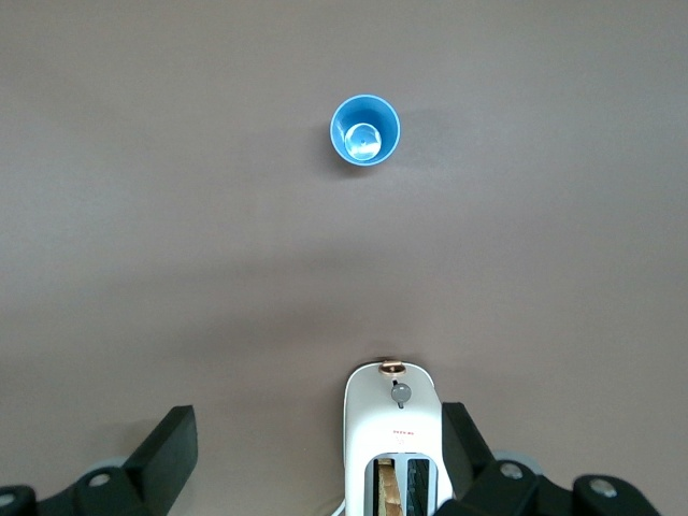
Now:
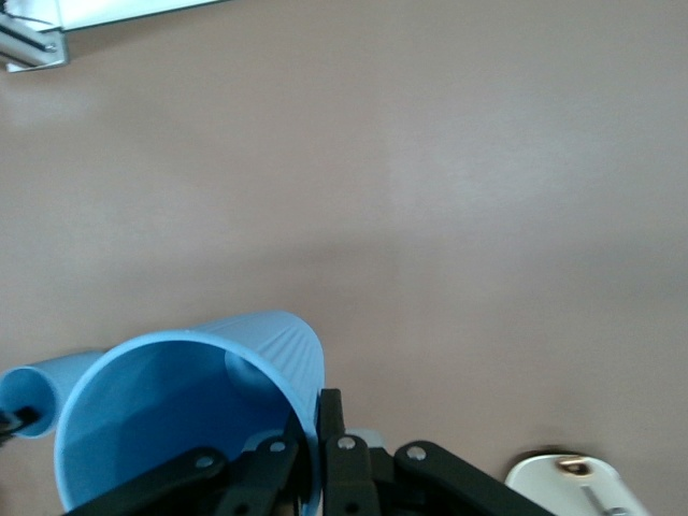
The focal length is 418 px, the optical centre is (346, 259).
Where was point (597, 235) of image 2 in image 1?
[415, 180]
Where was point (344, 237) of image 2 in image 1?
[208, 178]
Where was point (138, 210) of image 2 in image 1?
[20, 150]
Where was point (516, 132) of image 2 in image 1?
[350, 92]
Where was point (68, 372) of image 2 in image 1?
out of view
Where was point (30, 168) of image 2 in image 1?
out of view
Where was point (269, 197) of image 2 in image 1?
[142, 142]
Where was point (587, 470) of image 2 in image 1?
[401, 369]
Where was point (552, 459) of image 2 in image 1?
[378, 365]
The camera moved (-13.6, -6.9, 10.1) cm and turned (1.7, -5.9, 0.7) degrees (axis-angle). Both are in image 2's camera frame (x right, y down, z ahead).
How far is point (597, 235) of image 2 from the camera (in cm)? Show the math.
In image 1: (415, 180)
Lens distortion: small
Corrected for the turn = (415, 180) rotated by (-1.7, 5.9, -0.7) degrees = (459, 190)
Shift in x = 459 - 597 = -138 px
Pixels from centre = 459 - 346 = 113 px
Depth = (focal length * move right - pixels from centre * move ahead) / shift = (418 * (-13.6) - 113 * 10.1) / (-138) = (-5684.8 - 1141.3) / (-138) = -6826.1 / (-138) = 49.5 cm
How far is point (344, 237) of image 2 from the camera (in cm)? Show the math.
In image 1: (208, 178)
Lens distortion: small
Corrected for the turn = (208, 178) rotated by (-1.7, 5.9, -0.7) degrees = (254, 194)
Shift in x = 254 - 344 = -90 px
Pixels from centre = 254 - 346 = -92 px
Depth = (focal length * move right - pixels from centre * move ahead) / shift = (418 * (-13.6) - (-92) * 10.1) / (-90) = (-5684.8 - (-929.2)) / (-90) = -4755.6 / (-90) = 52.8 cm
